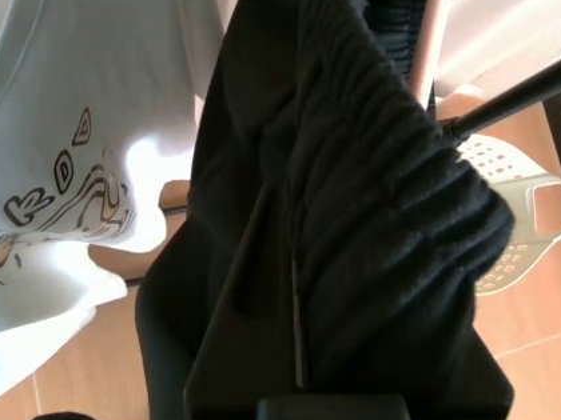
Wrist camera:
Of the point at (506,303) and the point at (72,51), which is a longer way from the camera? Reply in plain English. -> The point at (506,303), I'd say.
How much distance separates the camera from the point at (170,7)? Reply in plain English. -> About 348 mm from the camera.
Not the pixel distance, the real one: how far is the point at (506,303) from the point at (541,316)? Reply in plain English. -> Close to 123 mm.
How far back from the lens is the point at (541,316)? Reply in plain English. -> 1302 mm, roughly.
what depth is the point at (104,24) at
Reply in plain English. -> Somewhere near 286 mm.
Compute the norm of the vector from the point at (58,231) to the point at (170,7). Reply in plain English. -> Somewhere around 217 mm.
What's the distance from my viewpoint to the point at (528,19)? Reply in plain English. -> I'd estimate 812 mm.
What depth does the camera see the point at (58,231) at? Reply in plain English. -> About 389 mm.
